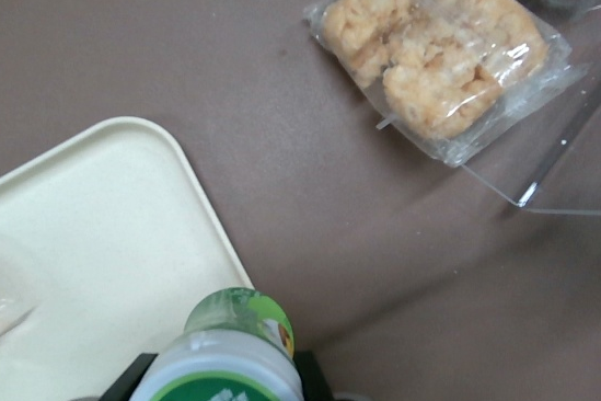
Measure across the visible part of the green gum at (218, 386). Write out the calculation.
Actual size ≈ 4.6 cm
Edge pixels: (138, 386), (301, 386)
Size in pixels = 301 - 138 = 163 px
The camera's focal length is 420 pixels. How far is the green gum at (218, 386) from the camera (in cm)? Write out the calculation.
Distance from the camera = focal length * actual size / size in pixels = 420 * 4.6 / 163 = 11.9 cm
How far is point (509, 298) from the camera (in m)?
0.226
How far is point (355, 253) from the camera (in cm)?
23.1
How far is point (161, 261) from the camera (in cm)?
23.5
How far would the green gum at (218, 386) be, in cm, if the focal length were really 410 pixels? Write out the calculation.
Distance from the camera = focal length * actual size / size in pixels = 410 * 4.6 / 163 = 11.6 cm
